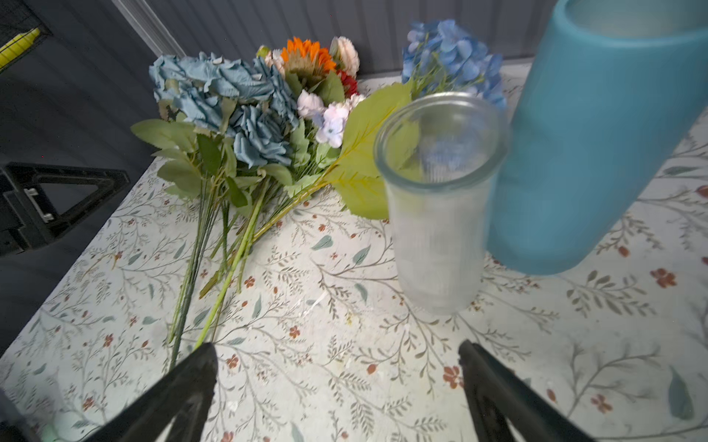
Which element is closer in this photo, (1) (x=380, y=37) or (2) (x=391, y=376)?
(2) (x=391, y=376)

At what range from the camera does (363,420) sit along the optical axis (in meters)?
0.244

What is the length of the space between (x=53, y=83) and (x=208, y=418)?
68.0 cm

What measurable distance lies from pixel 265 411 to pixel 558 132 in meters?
0.350

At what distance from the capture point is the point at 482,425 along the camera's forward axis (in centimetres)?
8.5

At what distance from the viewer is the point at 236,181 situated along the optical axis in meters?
0.352

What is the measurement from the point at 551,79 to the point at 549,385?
23.2cm

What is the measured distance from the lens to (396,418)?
0.774ft

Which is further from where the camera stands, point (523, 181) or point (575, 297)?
point (575, 297)

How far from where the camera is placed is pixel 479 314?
0.257m

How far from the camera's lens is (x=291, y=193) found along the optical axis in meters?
0.380

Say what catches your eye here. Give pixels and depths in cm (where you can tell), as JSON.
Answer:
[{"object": "clear glass vase", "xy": [436, 214]}, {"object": "matte blue vase", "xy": [574, 153], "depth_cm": 14.3}]

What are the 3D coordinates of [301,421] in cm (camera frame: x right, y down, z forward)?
(-4.1, 20.2, 26.0)

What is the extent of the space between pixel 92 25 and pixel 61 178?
0.581m

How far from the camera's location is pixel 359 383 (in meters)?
0.260

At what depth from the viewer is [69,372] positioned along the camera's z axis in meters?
0.386

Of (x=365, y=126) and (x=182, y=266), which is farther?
(x=182, y=266)

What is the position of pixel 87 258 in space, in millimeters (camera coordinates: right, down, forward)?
(-529, 86, 519)
